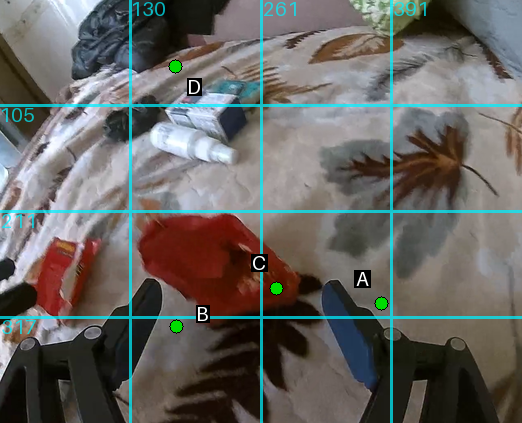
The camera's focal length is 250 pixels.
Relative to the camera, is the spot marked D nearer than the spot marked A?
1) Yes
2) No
2
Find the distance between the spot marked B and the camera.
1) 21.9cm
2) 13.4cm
2
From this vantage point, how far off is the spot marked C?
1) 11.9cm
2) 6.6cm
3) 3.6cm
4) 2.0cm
1
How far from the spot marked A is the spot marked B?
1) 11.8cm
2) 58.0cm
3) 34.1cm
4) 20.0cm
1
